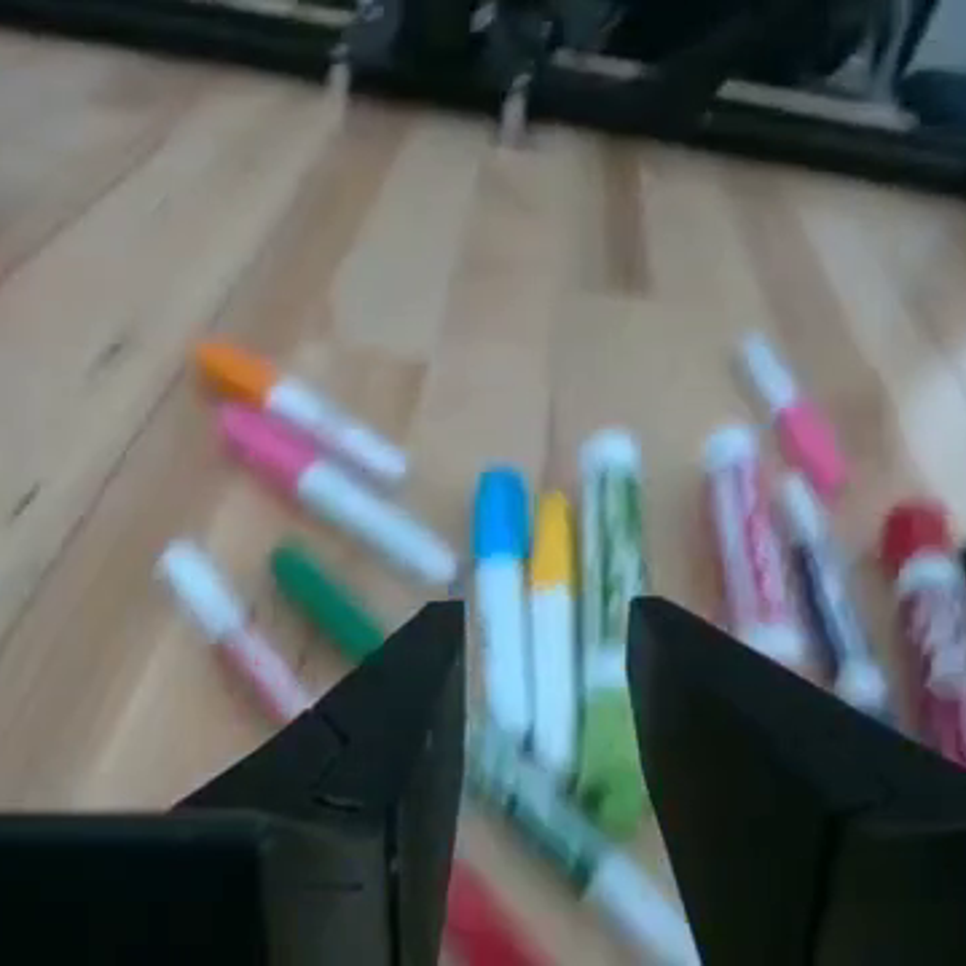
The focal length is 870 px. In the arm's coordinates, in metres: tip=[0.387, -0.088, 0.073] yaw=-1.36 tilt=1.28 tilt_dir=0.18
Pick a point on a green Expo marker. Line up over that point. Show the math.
Green Expo marker: at (508, 782)
Spot straight below the gripper: (485, 935)
Offset right in the picture ≈ 0.004 m
Offset up in the picture ≈ 0.030 m
Picture right, in the arm's axes = (cos(yaw), sin(yaw)) = (cos(-1.36), sin(-1.36)) = (0.209, -0.978)
Picture up, in the arm's axes = (-sin(yaw), cos(yaw)) = (0.978, 0.209)
Move = offset right * picture right + offset up * picture up = 0.004 * (0.209, -0.978) + 0.030 * (0.978, 0.209) = (0.030, 0.002) m
New position = tip + move = (0.387, -0.088) + (0.030, 0.002) = (0.417, -0.086) m
Distance to move = sqrt(0.030^2 + 0.002^2) = 0.030 m
Lined up before the move (within 0.02 m)? 0.030 >= 0.02, so no
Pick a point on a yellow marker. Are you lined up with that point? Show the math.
Yellow marker: at (551, 562)
Spot straight below the gripper: (485, 935)
Offset right in the picture ≈ 0.016 m
Offset up in the picture ≈ 0.093 m
Picture right, in the arm's axes = (cos(yaw), sin(yaw)) = (cos(-1.36), sin(-1.36)) = (0.209, -0.978)
Picture up, in the arm's axes = (-sin(yaw), cos(yaw)) = (0.978, 0.209)
Move = offset right * picture right + offset up * picture up = 0.016 * (0.209, -0.978) + 0.093 * (0.978, 0.209) = (0.094, 0.004) m
New position = tip + move = (0.387, -0.088) + (0.094, 0.004) = (0.481, -0.084) m
Distance to move = sqrt(0.094^2 + 0.004^2) = 0.094 m
Lined up (within 0.02 m)? 0.094 >= 0.02, so no
